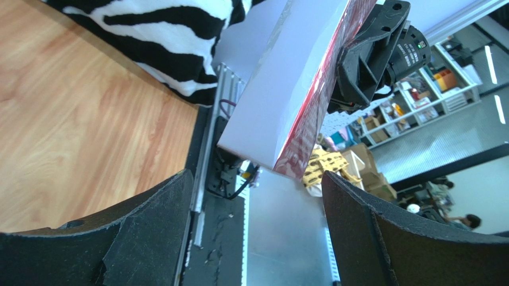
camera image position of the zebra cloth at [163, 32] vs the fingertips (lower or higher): higher
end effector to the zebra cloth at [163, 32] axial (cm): 33.3
